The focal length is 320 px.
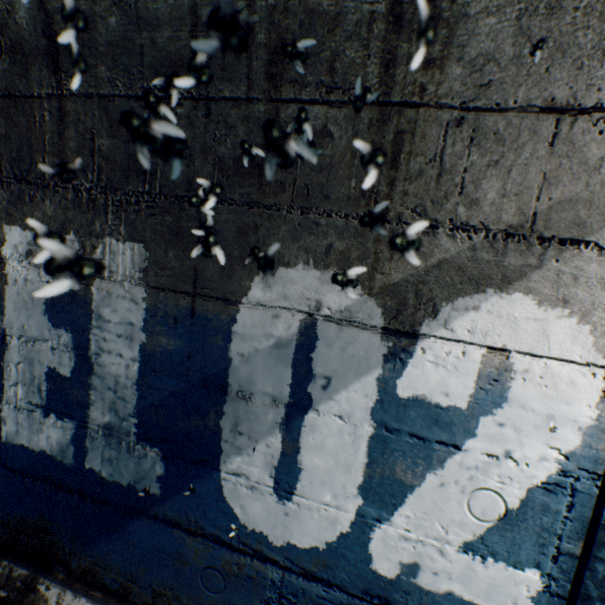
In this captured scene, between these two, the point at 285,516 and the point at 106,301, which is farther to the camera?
the point at 106,301

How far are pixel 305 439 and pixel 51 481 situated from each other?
1251 millimetres

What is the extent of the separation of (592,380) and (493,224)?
0.52m

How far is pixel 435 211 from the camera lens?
3.21ft

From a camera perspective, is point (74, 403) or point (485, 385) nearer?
point (485, 385)

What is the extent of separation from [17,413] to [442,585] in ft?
6.14

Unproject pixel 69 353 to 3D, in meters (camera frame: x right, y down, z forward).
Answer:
(-1.00, 0.22, 1.37)

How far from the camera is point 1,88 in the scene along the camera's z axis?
1293 mm

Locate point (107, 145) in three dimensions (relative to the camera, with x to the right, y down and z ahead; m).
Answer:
(-0.74, -0.60, 1.22)

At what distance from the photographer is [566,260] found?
91 cm

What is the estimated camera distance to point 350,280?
37 centimetres

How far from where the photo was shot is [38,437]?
1467 mm

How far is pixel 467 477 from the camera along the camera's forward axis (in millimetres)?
1035

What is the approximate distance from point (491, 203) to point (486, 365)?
48 cm

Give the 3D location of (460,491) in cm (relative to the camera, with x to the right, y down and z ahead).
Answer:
(50, 60, 104)

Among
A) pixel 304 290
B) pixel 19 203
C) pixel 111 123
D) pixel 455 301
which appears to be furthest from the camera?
pixel 19 203

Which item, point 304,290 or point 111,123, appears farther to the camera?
point 111,123

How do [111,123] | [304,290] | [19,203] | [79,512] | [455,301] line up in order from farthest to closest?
[79,512] → [19,203] → [111,123] → [304,290] → [455,301]

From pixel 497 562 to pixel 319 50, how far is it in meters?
1.68

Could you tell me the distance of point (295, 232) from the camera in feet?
3.57

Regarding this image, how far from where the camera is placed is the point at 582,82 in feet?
2.76

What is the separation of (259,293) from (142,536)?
1.18m

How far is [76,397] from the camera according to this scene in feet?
4.55
